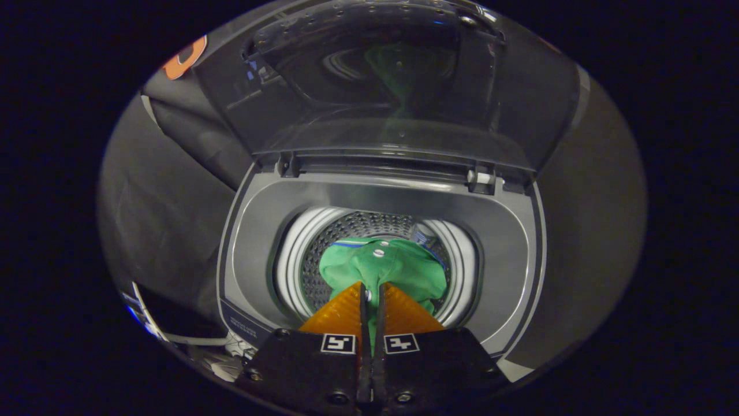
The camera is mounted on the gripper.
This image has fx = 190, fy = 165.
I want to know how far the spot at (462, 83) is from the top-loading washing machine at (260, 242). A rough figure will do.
32 cm
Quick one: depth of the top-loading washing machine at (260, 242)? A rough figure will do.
23 cm
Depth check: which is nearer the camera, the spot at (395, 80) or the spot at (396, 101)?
the spot at (395, 80)
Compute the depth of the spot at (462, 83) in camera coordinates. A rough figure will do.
10 cm
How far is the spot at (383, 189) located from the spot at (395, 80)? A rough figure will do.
13 cm
